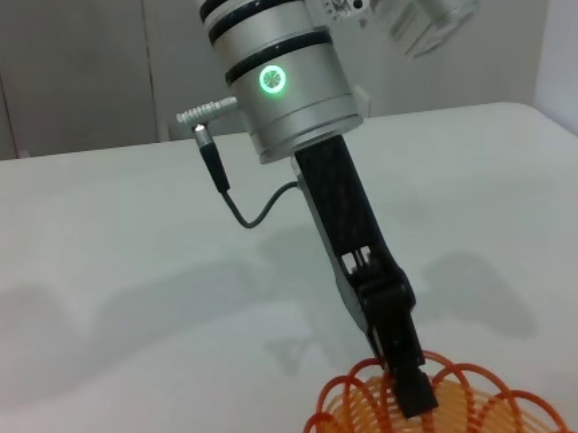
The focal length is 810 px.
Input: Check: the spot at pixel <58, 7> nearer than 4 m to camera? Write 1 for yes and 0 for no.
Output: 1
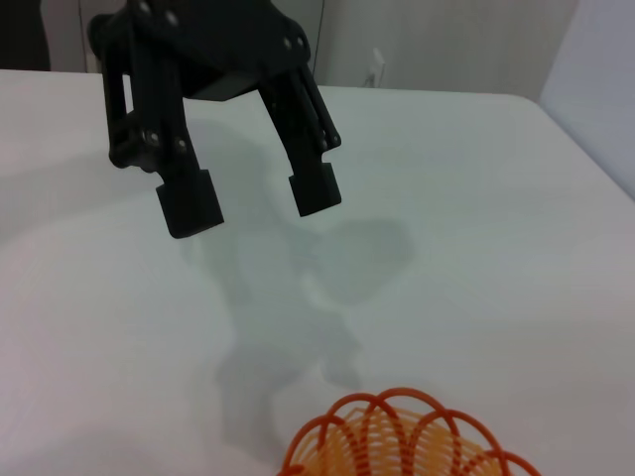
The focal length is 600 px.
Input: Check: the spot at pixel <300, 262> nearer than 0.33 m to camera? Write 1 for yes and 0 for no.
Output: 0
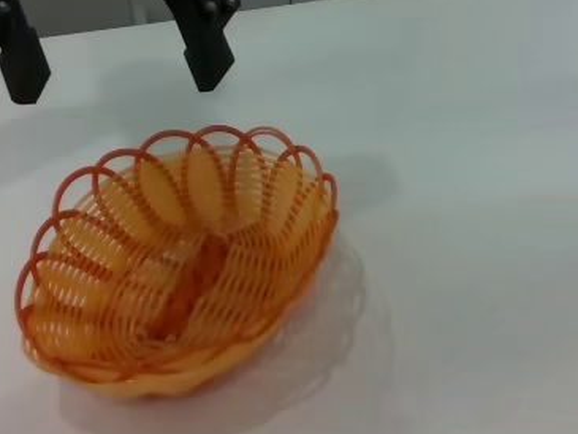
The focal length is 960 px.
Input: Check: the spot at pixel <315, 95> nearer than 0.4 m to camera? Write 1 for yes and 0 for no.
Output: 0
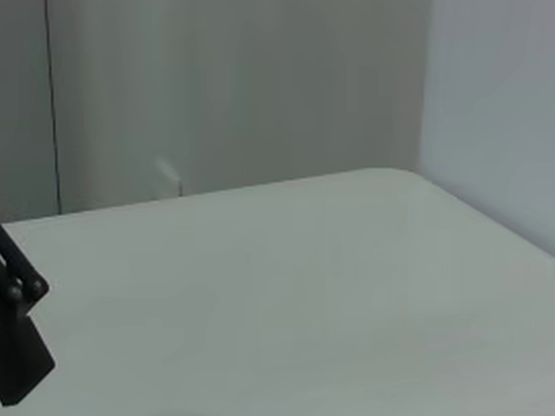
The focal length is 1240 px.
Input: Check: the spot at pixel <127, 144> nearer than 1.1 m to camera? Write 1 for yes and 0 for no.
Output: 0
